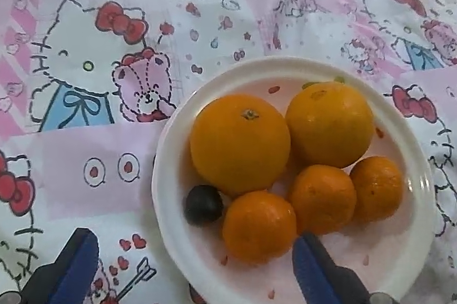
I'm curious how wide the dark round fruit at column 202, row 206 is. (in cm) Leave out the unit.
2.3
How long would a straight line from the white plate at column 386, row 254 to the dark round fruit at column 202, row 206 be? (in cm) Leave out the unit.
13.2
